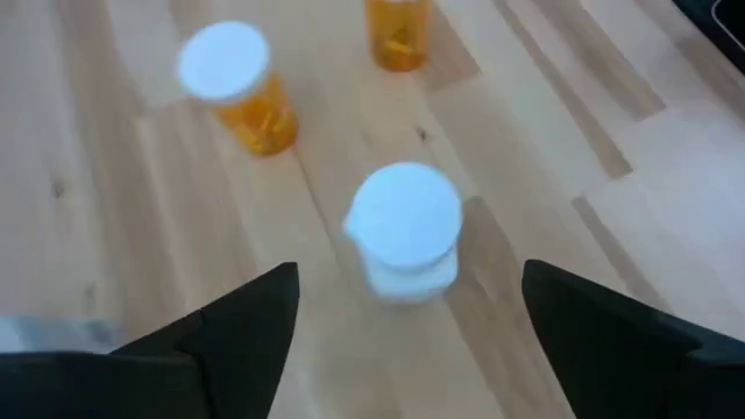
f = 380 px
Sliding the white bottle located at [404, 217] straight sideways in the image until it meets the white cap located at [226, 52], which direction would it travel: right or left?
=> left
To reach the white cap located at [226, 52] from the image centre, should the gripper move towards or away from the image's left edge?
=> towards
